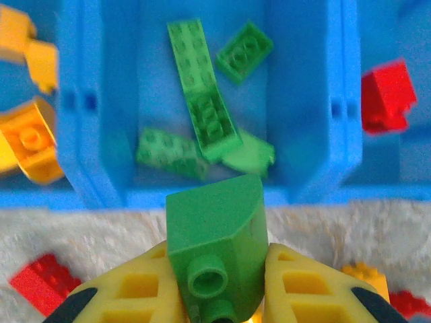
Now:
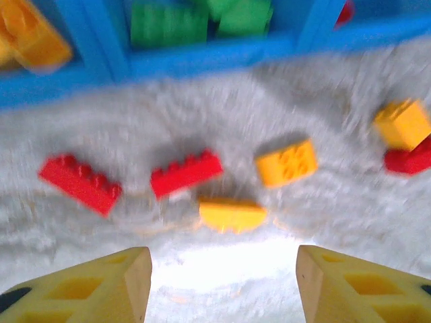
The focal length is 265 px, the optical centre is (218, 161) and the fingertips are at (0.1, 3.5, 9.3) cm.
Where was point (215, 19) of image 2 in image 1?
[215, 162]
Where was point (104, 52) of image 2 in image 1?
[94, 186]
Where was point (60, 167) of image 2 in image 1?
[36, 274]
